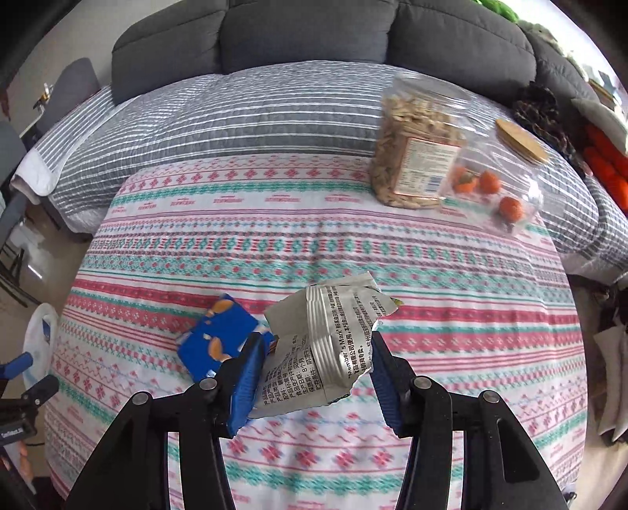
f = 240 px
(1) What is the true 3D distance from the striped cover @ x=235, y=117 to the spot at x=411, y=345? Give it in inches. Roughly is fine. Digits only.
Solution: 16
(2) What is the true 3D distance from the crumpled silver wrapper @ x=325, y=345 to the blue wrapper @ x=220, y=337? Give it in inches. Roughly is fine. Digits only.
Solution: 4
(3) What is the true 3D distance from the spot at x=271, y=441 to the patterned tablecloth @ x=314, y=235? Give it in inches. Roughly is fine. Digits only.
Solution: 8
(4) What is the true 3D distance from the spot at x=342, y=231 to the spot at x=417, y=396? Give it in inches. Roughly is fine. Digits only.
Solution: 8
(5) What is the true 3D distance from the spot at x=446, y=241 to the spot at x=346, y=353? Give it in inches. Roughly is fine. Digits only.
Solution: 8
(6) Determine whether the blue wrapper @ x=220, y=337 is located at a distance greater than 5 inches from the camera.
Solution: yes
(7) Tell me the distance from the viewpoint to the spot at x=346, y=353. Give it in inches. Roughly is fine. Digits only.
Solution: 4
